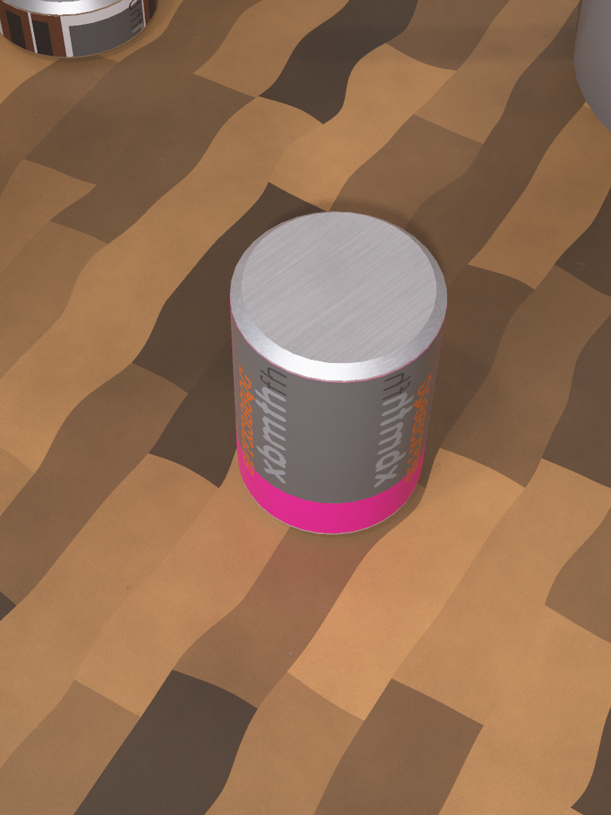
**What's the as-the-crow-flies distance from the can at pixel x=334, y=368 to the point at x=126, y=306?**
Around 177 millimeters, point to point.

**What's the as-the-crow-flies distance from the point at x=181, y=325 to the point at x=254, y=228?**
Around 64 millimeters, point to point.

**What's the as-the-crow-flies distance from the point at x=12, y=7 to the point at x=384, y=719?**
Around 386 millimeters, point to point.

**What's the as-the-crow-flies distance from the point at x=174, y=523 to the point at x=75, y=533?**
Around 39 millimeters, point to point.

